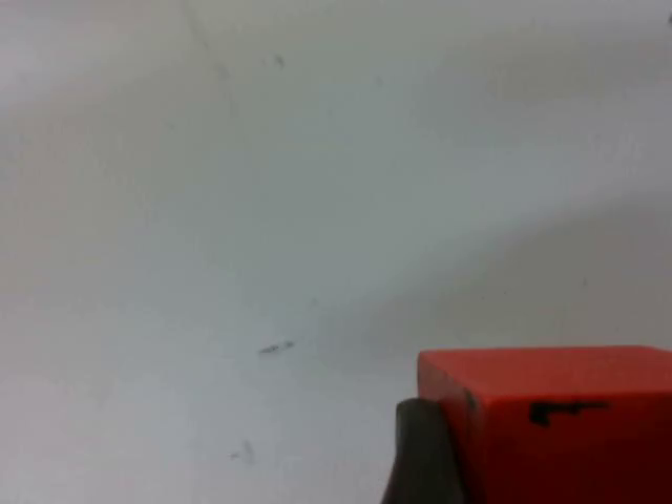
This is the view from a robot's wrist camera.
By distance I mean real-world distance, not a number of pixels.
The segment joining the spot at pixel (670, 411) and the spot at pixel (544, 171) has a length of 14.7 cm.
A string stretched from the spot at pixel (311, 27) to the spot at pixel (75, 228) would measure 10.5 cm.
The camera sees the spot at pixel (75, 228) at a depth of 21.8 cm.
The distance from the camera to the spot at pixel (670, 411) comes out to 8.9 cm.
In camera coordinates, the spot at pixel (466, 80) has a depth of 22.1 cm.
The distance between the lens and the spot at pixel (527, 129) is 22.2 cm.
